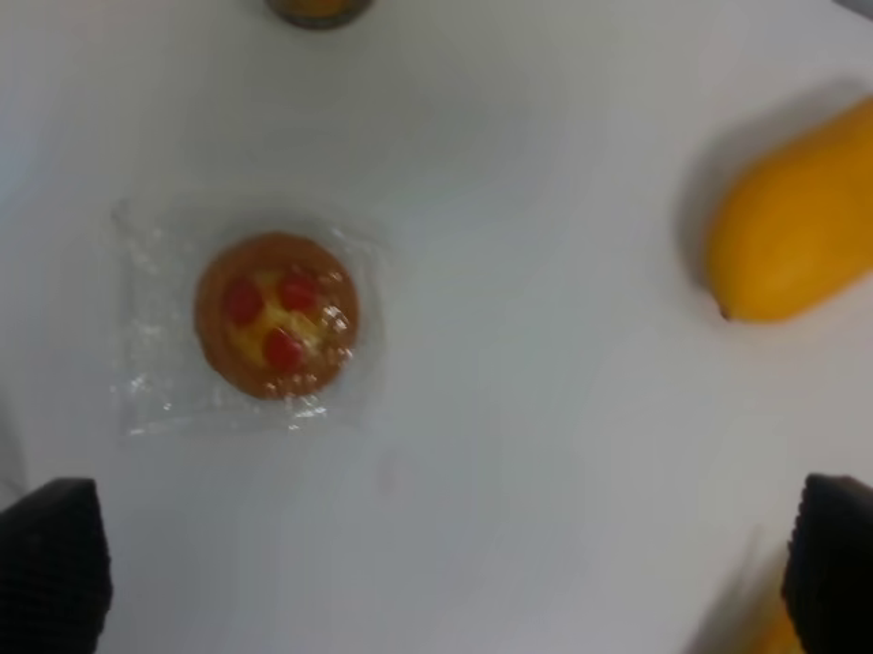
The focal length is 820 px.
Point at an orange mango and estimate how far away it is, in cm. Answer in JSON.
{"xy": [800, 218], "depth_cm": 32.0}
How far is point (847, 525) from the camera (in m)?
0.105
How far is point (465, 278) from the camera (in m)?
0.386
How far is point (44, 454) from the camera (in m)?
0.375
